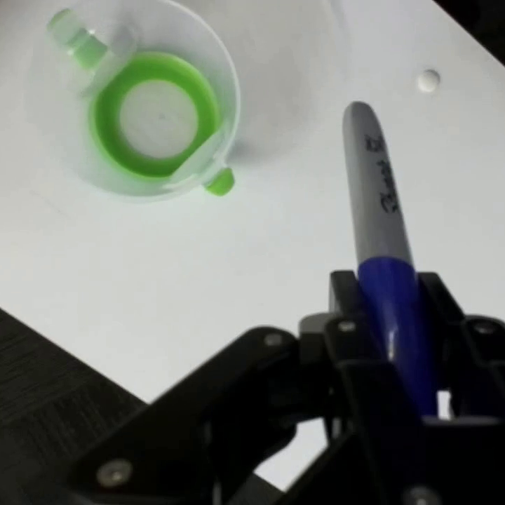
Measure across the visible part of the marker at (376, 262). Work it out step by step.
Actual size ≈ 1.7 cm
Edges: (359, 267), (410, 255)
Size in the image = √((410 - 359)² + (267 - 255)²) = 52 px
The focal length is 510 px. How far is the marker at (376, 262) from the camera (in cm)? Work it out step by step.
Distance from the camera = focal length · actual size / size in the image = 510 · 1.7 / 52 = 16.7 cm
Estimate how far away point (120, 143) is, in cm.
29.2
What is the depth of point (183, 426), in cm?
9.1
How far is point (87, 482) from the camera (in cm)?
7.8
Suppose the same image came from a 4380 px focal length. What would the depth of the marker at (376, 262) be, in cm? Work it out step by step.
Distance from the camera = focal length · actual size / size in the image = 4380 · 1.7 / 52 = 143.2 cm
